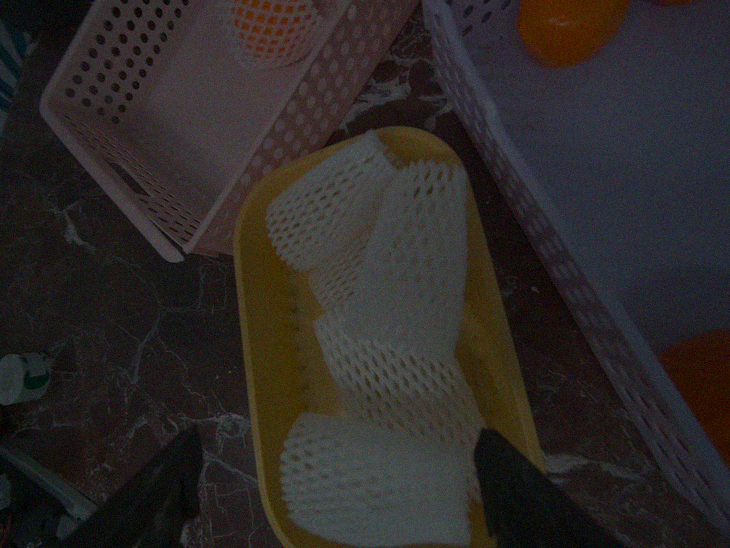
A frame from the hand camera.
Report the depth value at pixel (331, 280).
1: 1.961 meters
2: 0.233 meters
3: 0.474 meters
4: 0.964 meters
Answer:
2
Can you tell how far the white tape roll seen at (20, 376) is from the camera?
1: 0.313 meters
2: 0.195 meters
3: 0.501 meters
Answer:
1
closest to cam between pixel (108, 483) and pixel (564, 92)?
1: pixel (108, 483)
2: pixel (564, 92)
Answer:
2
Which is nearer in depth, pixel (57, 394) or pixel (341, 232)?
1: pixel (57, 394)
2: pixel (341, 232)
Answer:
2
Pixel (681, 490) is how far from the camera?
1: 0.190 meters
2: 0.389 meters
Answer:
1
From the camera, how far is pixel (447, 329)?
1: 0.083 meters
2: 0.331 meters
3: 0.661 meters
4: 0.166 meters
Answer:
4
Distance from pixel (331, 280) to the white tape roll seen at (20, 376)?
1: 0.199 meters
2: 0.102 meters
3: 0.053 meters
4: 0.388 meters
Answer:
4
